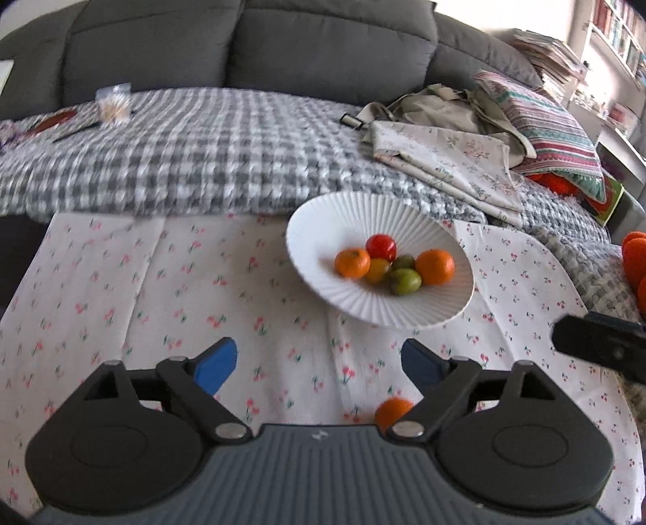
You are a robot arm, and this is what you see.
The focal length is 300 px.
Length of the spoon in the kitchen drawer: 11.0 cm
1. Measured from the camera, is the spot at pixel (145, 253) farther than the spot at pixel (366, 379)? Answer yes or no.
yes
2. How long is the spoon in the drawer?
11.0 cm
3. Find the depth of the spot at pixel (135, 295). Give it in centimeters. Leave out the unit.
26
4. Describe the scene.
A white ribbed bowl holding small orange, red and green fruits sits on a floral cloth in front of a dark grey sofa. The sofa has a checked throw, a striped cushion and some folded fabric on it. A black gripper is in the foreground, with an orange item partly visible behind it.
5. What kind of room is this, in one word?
Lounge
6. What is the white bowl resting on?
A floral cloth
